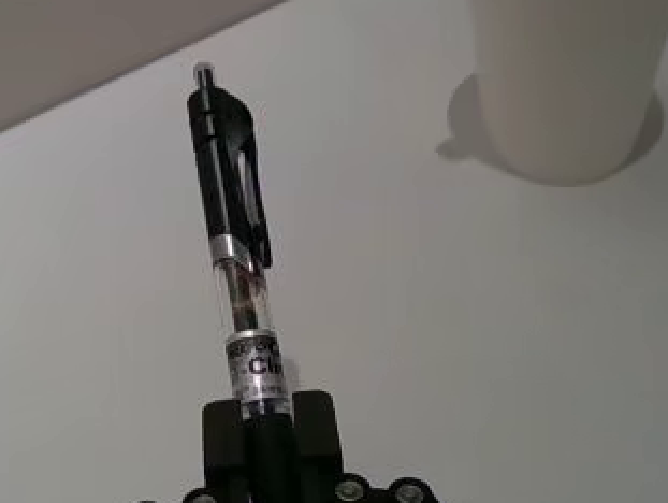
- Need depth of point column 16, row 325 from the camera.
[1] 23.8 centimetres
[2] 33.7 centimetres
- 2
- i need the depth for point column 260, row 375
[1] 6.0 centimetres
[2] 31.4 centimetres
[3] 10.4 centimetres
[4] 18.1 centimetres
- 4
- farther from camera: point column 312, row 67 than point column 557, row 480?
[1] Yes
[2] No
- 1
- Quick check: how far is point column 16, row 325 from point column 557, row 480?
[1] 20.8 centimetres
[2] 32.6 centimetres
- 1
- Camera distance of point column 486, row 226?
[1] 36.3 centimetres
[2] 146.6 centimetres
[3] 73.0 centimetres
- 1
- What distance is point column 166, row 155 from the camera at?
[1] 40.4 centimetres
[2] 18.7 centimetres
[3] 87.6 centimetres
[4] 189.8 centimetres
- 1
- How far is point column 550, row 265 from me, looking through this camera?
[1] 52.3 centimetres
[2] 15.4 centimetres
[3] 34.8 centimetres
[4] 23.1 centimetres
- 3
